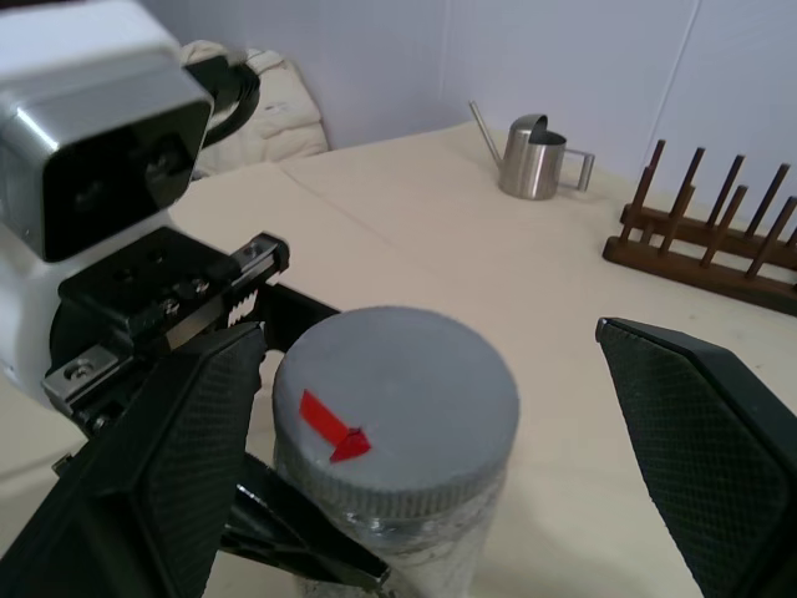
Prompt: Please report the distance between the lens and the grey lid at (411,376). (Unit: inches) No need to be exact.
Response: I'd say 4 inches.

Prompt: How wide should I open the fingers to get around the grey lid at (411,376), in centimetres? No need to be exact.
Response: Something like 5 centimetres.

